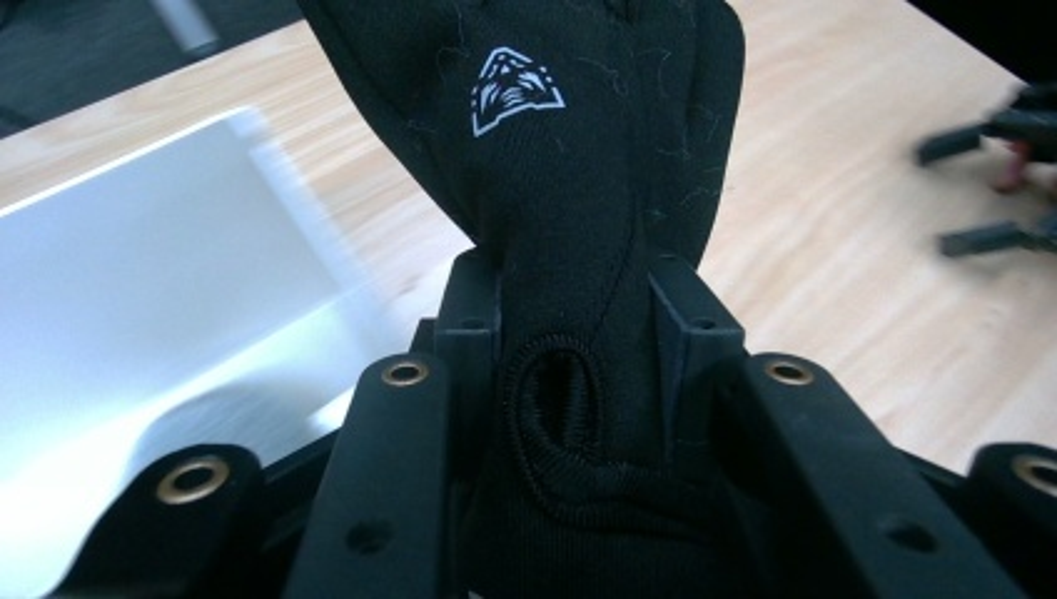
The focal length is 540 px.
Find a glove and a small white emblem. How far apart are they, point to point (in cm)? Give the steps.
Glove: at (587, 188), depth: about 9.8 cm
Small white emblem: at (514, 91), depth: about 10.2 cm
Difference across the image: about 2.3 cm
Depth difference = 10.2 - 9.8 = 0.4 cm
Straight-line distance = sqrt(difference across the image^2 + depth difference^2) = sqrt(2.3^2 + 0.4^2) = 2.3 cm
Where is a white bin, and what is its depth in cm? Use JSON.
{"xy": [150, 288], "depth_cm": 22.7}
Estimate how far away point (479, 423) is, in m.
0.085
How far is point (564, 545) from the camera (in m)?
0.081
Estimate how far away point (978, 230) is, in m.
0.343
